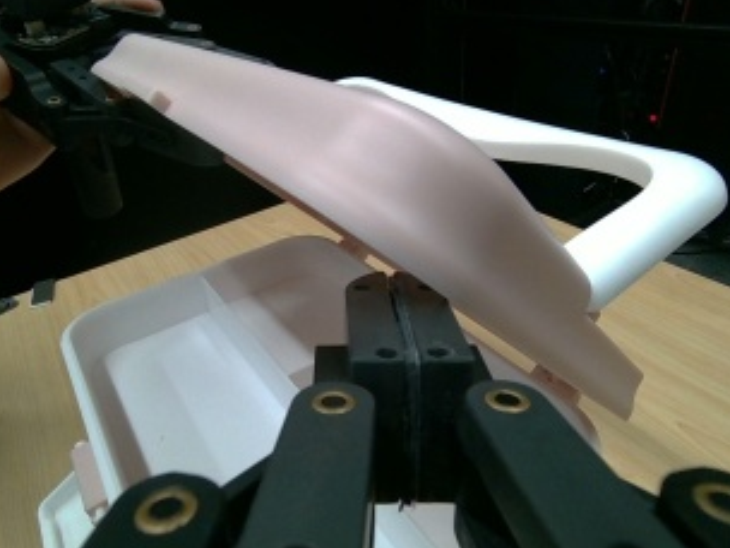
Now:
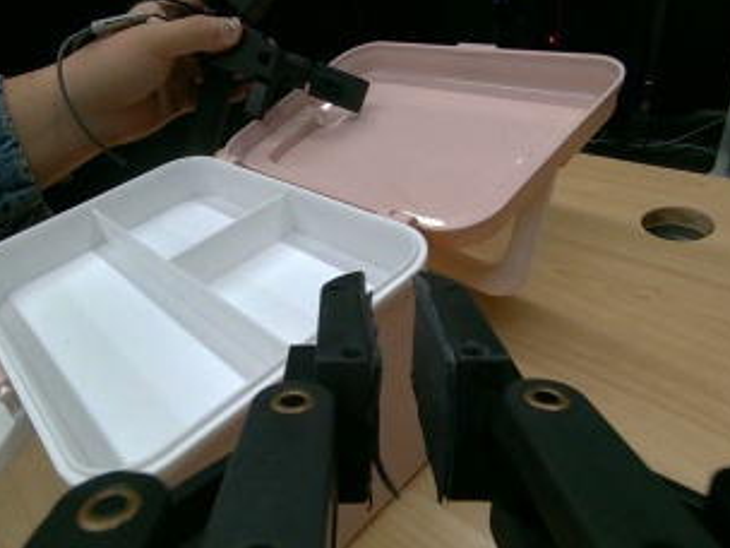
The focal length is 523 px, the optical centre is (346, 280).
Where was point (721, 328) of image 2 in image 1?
out of view
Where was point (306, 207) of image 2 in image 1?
hidden
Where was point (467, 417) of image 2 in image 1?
on the gripper
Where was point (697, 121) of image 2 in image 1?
out of view
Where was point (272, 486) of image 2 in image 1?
on the gripper
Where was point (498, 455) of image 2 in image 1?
on the gripper
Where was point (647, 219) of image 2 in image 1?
out of view
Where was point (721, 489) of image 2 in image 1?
on the gripper
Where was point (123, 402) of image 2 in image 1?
hidden
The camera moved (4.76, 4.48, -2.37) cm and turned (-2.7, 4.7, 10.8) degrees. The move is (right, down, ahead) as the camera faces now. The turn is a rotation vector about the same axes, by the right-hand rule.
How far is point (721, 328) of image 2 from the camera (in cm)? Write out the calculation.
In image 1: out of view, so can't triangulate
Depth by eye ≈ 31.5 cm
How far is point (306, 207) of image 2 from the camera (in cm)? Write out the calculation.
In image 1: hidden, so can't triangulate
Depth by eye ≈ 27.7 cm
